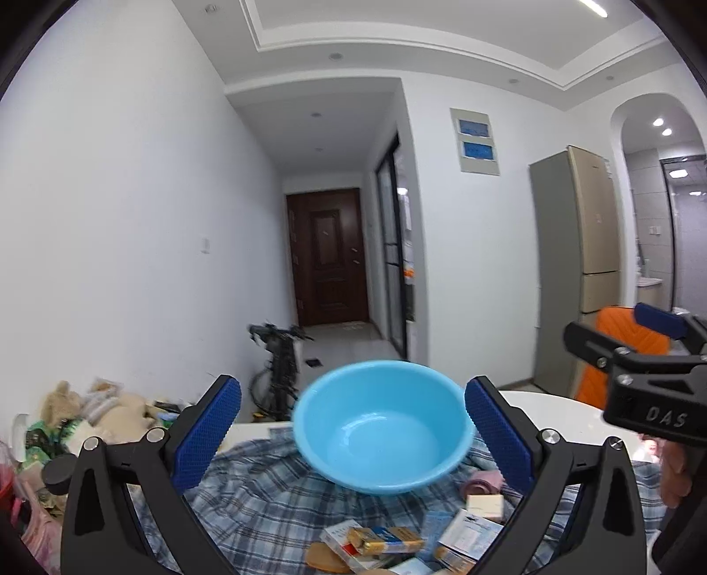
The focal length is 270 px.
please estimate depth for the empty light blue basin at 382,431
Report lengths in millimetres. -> 543 mm
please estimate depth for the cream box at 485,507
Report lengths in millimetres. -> 270 mm
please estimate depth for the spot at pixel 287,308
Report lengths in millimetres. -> 3597 mm
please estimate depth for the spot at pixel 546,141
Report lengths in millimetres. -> 1590 mm
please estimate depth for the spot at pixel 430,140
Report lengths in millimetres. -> 1591 mm
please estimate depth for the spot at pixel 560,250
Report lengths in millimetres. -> 1465 mm
